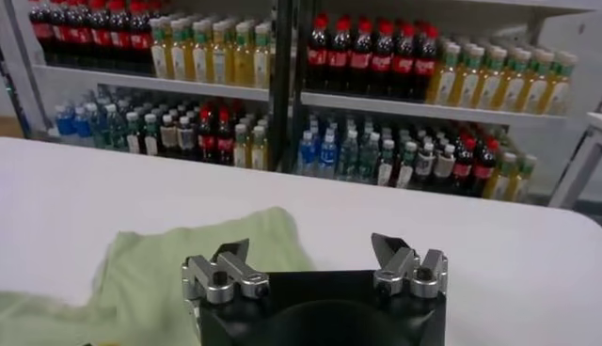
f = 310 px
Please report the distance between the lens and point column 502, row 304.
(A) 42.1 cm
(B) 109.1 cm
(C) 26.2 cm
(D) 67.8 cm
C
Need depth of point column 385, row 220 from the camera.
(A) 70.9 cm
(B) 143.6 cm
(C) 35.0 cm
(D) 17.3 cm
C
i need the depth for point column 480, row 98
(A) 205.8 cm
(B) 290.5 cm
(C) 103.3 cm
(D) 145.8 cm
C
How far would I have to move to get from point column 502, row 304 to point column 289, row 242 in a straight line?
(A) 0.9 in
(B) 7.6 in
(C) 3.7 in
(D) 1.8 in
B
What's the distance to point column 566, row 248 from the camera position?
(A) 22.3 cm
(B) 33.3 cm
B
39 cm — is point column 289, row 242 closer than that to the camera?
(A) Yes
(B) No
A
